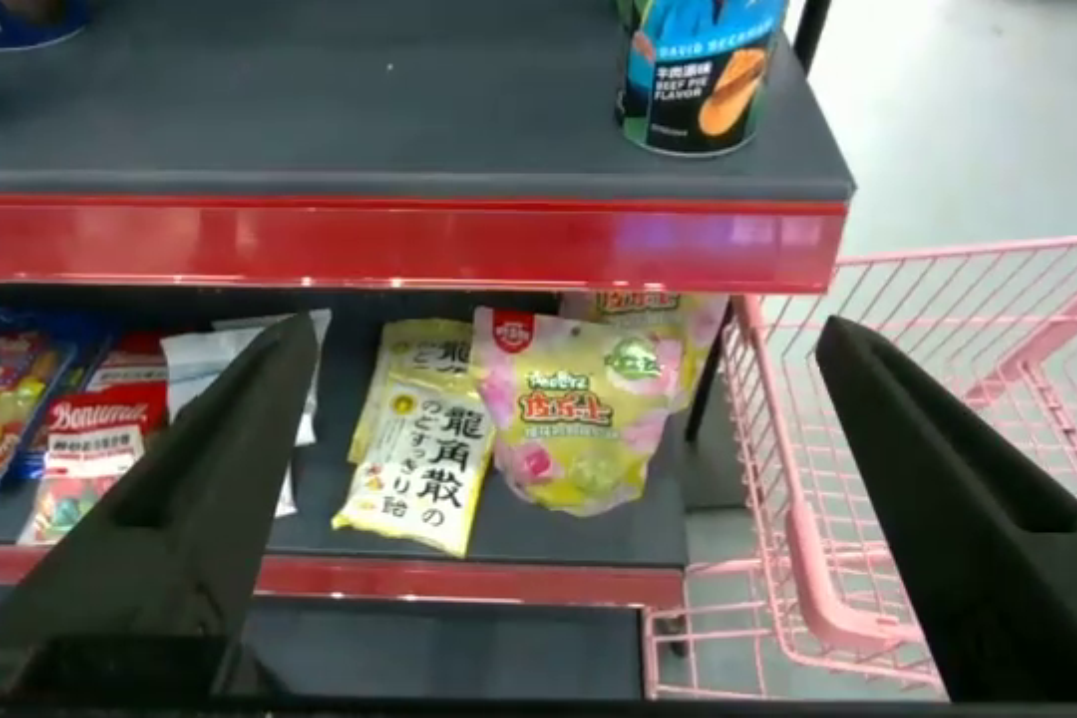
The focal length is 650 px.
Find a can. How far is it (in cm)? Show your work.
Location: (697, 40)
Edge pixels: (623, 77), (764, 77)
Apparent size = 764 - 623 = 141 px
True size ~ 5.7 cm
Distance = focal length * true size / apparent size = 650 * 5.7 / 141 = 26.3 cm
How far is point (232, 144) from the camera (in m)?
0.30
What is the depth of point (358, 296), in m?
0.76
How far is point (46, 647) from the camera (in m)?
0.06
